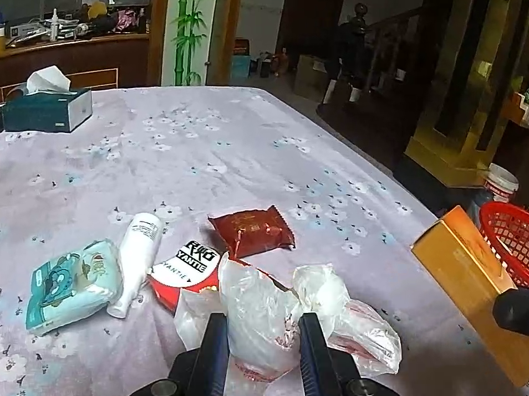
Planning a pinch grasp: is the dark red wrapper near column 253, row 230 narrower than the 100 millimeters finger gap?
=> yep
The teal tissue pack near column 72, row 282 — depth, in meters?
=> about 0.197 meters
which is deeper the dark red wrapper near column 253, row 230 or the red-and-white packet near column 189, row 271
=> the dark red wrapper
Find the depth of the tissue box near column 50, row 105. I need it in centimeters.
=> about 43.0 centimeters
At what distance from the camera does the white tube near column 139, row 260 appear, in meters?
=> about 0.242 meters
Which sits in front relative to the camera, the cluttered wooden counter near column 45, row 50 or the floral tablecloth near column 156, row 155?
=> the floral tablecloth
